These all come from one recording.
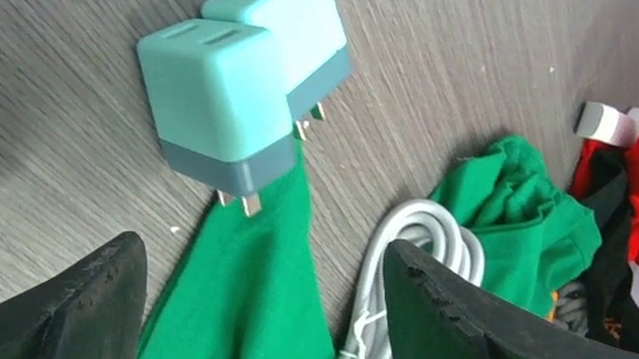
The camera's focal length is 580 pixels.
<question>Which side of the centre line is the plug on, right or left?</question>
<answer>left</answer>
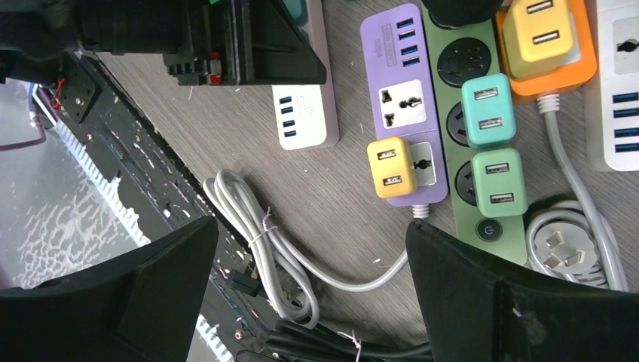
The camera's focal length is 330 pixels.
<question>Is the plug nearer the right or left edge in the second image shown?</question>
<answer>right</answer>
